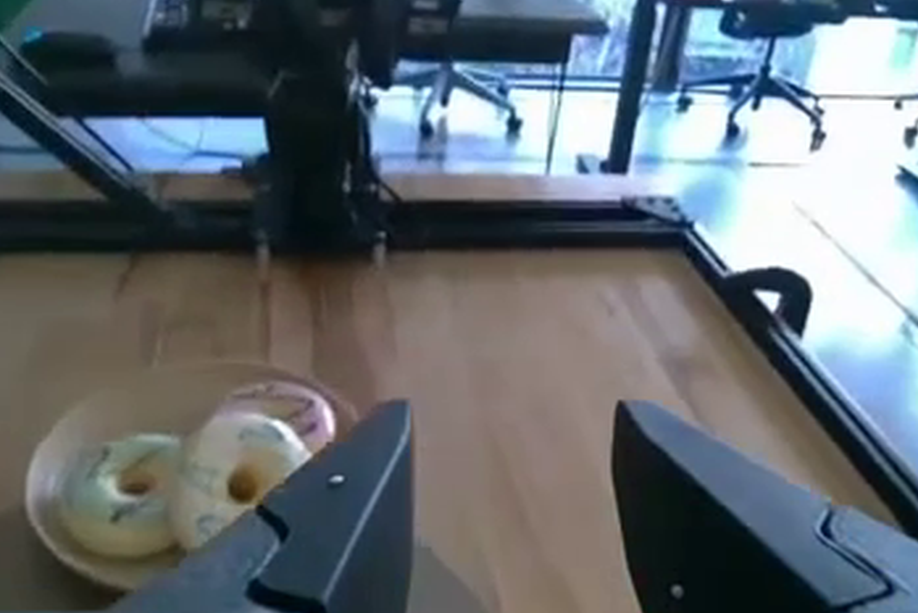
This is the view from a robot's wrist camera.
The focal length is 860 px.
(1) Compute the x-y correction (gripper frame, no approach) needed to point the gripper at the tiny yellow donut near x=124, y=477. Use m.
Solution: 0.20 m left, then 0.22 m down
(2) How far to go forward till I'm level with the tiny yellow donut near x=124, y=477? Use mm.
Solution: approx. 328 mm
